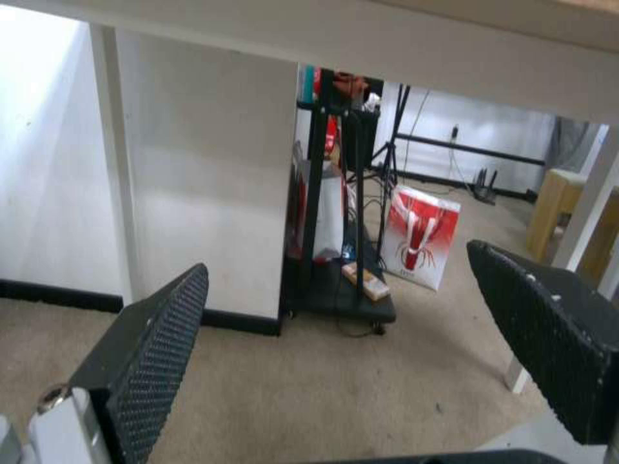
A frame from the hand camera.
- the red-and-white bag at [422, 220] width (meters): 0.3
